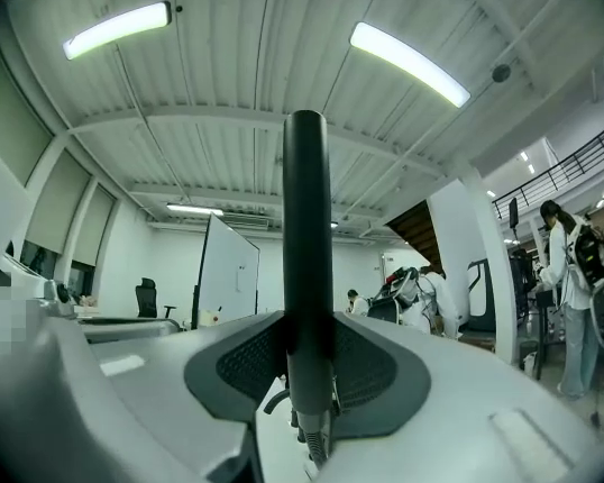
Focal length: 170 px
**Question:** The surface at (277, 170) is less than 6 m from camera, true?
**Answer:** yes

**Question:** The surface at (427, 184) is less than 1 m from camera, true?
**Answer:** no

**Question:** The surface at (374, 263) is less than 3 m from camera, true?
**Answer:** no

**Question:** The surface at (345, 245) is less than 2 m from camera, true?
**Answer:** no

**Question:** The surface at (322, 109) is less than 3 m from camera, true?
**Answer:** yes

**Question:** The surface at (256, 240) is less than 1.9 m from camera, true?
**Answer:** no

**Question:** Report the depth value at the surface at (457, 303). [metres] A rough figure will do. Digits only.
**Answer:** 1.9

